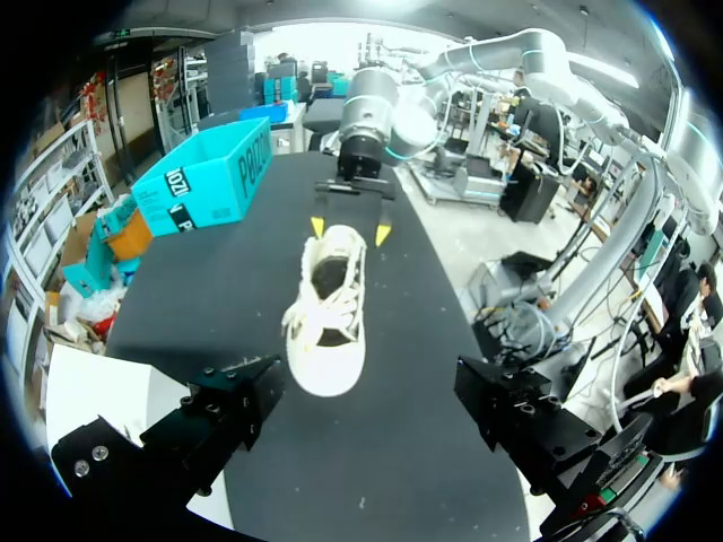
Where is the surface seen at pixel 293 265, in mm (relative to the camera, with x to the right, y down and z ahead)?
(-128, -21, 401)

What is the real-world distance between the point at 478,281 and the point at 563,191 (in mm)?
3319

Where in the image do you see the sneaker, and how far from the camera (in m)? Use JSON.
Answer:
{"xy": [329, 306], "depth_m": 0.259}

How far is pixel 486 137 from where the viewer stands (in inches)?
71.30

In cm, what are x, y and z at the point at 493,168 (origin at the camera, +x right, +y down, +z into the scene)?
(116.5, -101.3, 183.2)

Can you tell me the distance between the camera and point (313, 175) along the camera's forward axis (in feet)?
2.06

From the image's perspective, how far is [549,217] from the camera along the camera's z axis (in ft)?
7.34

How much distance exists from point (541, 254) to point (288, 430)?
2.24 m

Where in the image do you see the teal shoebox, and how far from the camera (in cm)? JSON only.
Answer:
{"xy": [209, 174], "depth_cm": 36.6}

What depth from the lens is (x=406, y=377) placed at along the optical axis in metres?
0.29

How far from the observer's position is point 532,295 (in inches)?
39.45

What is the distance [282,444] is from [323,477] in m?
0.06

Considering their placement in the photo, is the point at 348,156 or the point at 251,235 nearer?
the point at 348,156

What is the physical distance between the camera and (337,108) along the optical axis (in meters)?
1.47

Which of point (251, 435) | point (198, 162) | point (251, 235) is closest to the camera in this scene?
point (251, 435)

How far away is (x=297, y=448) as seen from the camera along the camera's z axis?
0.717ft

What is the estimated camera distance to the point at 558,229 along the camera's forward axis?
2085mm

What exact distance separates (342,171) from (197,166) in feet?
0.98

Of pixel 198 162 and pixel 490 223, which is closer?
pixel 198 162
